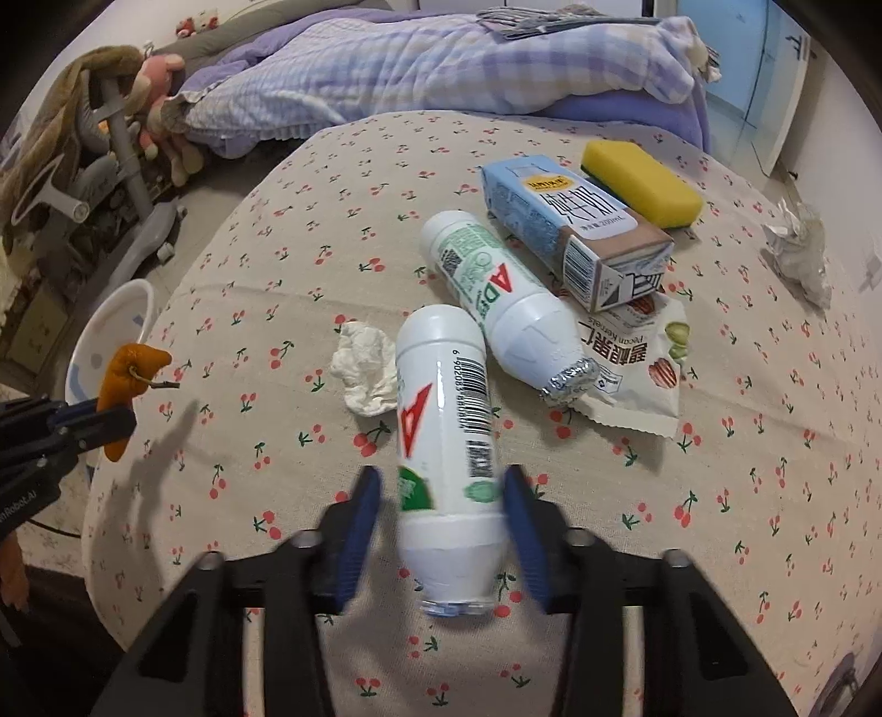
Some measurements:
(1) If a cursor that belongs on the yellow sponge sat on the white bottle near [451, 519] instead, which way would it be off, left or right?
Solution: Left.
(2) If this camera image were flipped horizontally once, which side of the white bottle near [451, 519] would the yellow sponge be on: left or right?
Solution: Left.
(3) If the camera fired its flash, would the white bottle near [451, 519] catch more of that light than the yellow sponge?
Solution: Yes.
